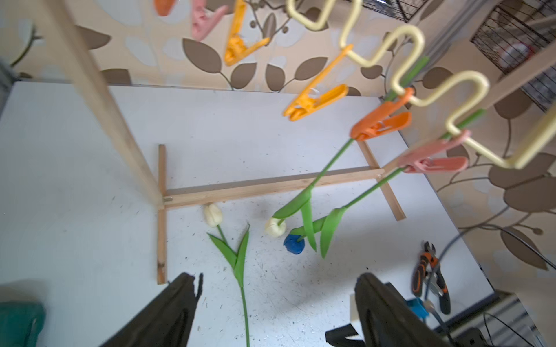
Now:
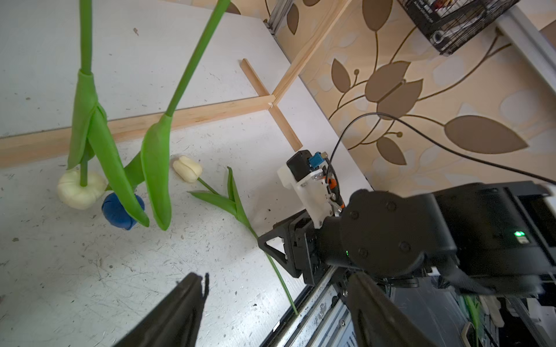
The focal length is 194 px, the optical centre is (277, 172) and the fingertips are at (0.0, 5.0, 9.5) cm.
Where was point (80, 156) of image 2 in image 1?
[287, 214]
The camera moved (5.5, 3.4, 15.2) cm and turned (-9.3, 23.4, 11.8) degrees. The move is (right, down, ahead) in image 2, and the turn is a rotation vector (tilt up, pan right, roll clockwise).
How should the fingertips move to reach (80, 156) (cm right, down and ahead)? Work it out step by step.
Match in image 1: (287, 214)
Lens distortion: small
Corrected for the turn = (287, 214) rotated by (9.3, -23.4, -11.8) degrees = (211, 189)
Shift in x = 211 - 80 = 131 px
Pixels from centre = 211 - 277 = -66 px
Depth = (focal length · move right - pixels from centre · move ahead) / shift = (194 · 5.5 - (-66) · 15.2) / 131 = (1067 - (-1003.2)) / 131 = 2070.2 / 131 = 15.8 cm
Right of the camera = (x - centre x) · depth / focal length = (80 - 277) · 15.8 / 194 = -16.0 cm
Down from the camera = (y - centre y) · depth / focal length = (156 - 172) · 15.8 / 194 = -1.3 cm
Offset = (right, down, depth) - fingertips = (-16.0, -1.3, 15.8) - (0.0, 5.0, 9.5) = (-16.0, -6.3, 6.3) cm
Is that point where the fingertips would close? no
